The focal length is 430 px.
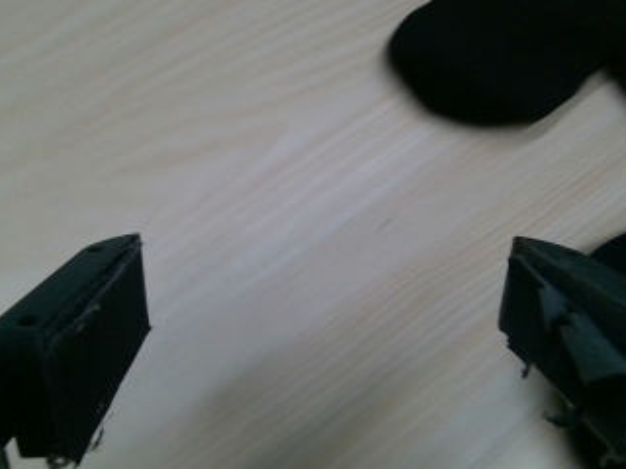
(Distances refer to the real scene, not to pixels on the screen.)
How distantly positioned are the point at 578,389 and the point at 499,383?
65 millimetres

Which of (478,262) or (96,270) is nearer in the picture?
(96,270)

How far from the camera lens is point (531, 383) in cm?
13.5

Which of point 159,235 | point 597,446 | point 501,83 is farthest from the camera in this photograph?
point 501,83

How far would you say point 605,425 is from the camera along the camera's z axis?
0.07 meters

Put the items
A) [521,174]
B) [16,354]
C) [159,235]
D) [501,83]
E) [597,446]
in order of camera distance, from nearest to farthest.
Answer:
[16,354] < [597,446] < [159,235] < [521,174] < [501,83]

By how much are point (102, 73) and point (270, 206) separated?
108 millimetres

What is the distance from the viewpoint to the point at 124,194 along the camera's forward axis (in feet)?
0.52

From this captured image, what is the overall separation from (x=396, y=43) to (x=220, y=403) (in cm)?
17.6

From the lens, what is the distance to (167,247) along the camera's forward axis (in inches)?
5.91

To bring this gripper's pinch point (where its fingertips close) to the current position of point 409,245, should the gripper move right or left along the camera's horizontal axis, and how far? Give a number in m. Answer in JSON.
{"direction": "right", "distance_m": 0.032}

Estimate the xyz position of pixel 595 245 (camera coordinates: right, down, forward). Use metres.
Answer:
(0.102, 0.004, 0.160)

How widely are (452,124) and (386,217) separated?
57mm

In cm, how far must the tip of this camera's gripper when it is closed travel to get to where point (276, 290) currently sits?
3.6

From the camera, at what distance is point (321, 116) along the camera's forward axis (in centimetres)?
18.3

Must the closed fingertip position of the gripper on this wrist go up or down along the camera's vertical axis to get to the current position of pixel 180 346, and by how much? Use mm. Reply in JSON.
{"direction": "down", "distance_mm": 29}

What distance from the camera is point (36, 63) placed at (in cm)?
19.1

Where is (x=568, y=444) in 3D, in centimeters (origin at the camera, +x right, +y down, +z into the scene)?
(7.4, 6.1, 12.7)

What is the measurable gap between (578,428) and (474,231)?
69 millimetres

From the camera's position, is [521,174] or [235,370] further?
[521,174]

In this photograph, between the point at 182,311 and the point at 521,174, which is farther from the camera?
the point at 521,174

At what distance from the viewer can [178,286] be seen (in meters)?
0.14

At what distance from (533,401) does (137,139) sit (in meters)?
0.17

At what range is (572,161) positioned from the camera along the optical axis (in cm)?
17.8

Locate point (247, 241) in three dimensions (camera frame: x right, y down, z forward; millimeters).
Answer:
(-24, 2, 153)

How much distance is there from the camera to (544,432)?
0.13m

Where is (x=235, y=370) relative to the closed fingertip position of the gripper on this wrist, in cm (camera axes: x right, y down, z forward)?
(-2.7, 3.5, 1.8)
